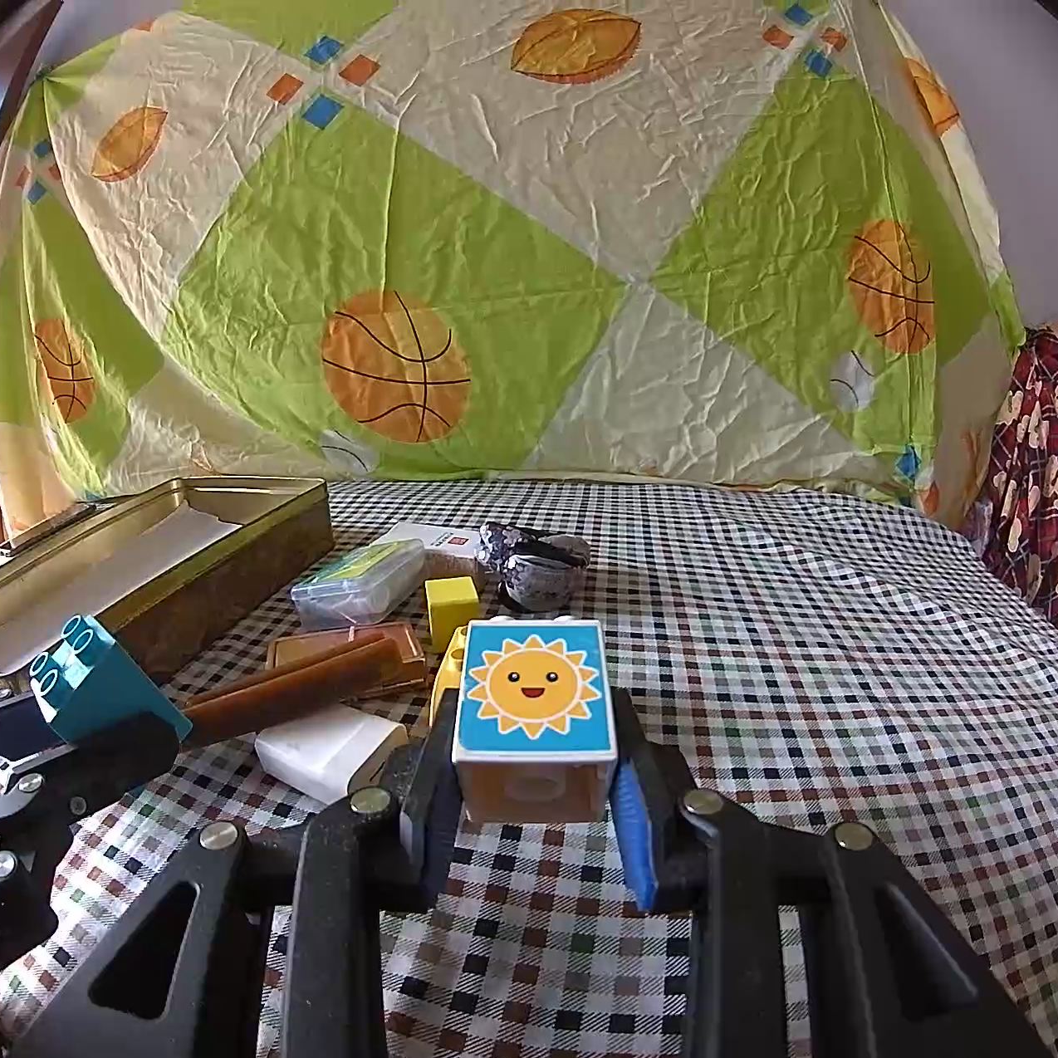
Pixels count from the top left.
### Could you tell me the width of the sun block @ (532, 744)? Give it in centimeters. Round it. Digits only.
3

